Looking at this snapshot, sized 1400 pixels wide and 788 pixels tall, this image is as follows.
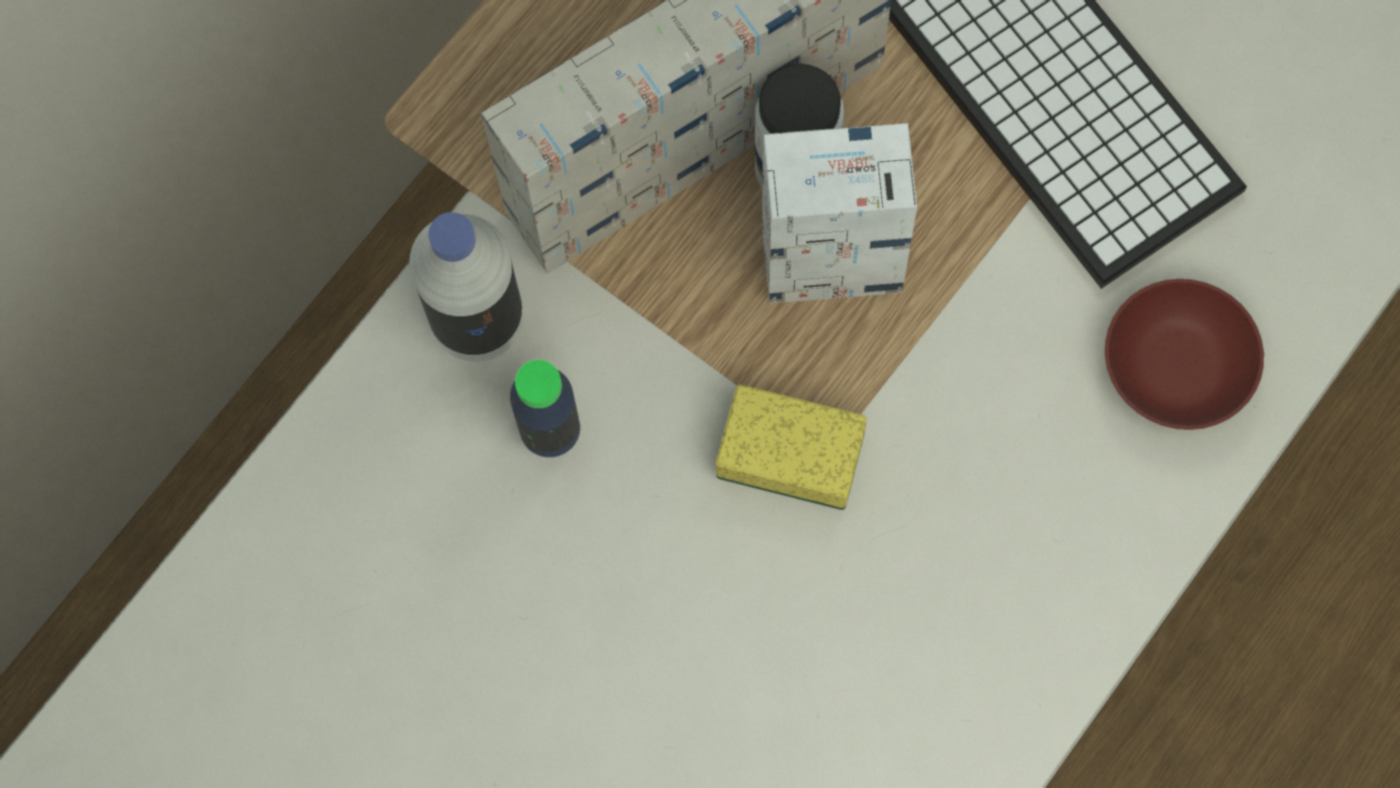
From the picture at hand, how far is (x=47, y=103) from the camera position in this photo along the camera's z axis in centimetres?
202.1

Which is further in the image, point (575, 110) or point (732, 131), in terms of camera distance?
point (732, 131)

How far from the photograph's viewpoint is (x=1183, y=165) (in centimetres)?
185.1

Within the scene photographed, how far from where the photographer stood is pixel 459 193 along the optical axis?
9.264 ft

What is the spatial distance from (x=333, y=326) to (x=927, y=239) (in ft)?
3.548

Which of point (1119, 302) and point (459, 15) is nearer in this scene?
point (1119, 302)

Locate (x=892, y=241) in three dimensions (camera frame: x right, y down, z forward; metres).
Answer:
(0.130, -0.103, 1.741)

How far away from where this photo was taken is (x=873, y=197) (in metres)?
1.684

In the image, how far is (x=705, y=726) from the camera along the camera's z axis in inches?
69.14

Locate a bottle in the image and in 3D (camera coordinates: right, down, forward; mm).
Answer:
[545,409], at (-103, 10, 1726)

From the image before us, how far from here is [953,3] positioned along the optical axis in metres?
1.895

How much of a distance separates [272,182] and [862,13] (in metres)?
0.893

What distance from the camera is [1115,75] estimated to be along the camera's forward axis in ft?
6.155

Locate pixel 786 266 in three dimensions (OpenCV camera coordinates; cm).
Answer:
(5.9, -8.8, 177.2)

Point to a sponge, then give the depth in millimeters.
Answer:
(790, 447), 1774 millimeters

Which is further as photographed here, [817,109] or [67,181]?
[67,181]

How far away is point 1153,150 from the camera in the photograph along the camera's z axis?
185.5cm

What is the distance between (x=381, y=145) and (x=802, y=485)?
105.3 centimetres

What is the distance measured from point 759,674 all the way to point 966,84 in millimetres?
458
